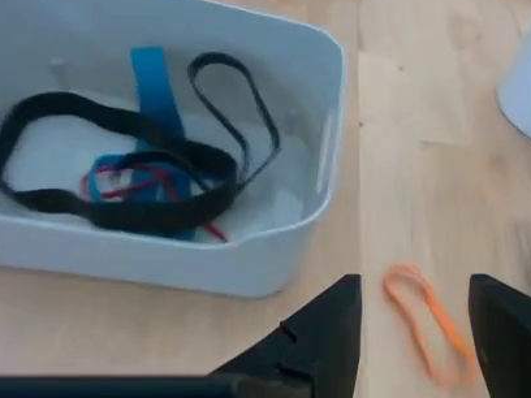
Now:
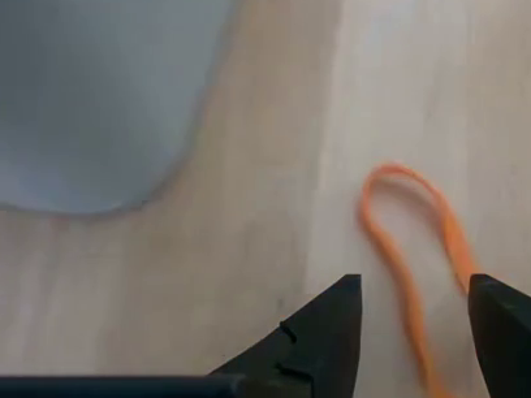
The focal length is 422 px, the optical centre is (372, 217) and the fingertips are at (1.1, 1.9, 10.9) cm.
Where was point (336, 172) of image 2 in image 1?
[370, 270]
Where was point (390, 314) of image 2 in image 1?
[406, 339]
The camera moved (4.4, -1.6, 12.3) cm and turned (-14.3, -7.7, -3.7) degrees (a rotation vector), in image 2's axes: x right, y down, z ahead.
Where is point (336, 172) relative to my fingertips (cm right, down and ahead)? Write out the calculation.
Match in image 1: (370, 270)
Lens distortion: small
Corrected for the turn = (370, 270) rotated by (14.3, 7.7, 3.7) degrees = (427, 166)
Parallax in x = 427 - 336 = 91 px
Pixels from centre = 427 - 372 = 55 px
Depth = (focal length × move right - pixels from centre × move ahead) / parallax = (422 × 4.4 - 55 × 12.3) / 91 = (1856.8 - 676.5) / 91 = 1180.3 / 91 = 13.0 cm
Right of the camera = (x - centre x) × depth / focal length = (336 - 372) × 13.0 / 422 = -1.1 cm
Down from the camera = (y - centre y) × depth / focal length = (172 - 217) × 13.0 / 422 = -1.4 cm
From the fingertips = (right, down, depth) - fingertips = (-1.1, -1.4, 13.0) - (1.1, 1.9, 10.9) = (-2.2, -3.3, 2.1) cm
Would closing now pinch that exact spot? no
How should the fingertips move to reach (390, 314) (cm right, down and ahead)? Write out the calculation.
Match in image 1: (406, 339)
Lens distortion: small
Corrected for the turn = (406, 339) rotated by (14.3, 7.7, 3.7) degrees = (457, 235)
Parallax in y = 235 - 314 = -79 px
Pixels from centre = 235 - 217 = 18 px
Depth = (focal length × move down - pixels from centre × move ahead) / parallax = (422 × (-1.6) - 18 × 12.3) / (-79) = (-675.2 - 221.4) / (-79) = -896.6 / (-79) = 11.3 cm
Right of the camera = (x - centre x) × depth / focal length = (390 - 372) × 11.3 / 422 = 0.5 cm
Down from the camera = (y - centre y) × depth / focal length = (314 - 217) × 11.3 / 422 = 2.6 cm
From the fingertips = (right, down, depth) - fingertips = (0.5, 2.6, 11.3) - (1.1, 1.9, 10.9) = (-0.6, 0.7, 0.4) cm
Would closing now pinch that exact spot? yes
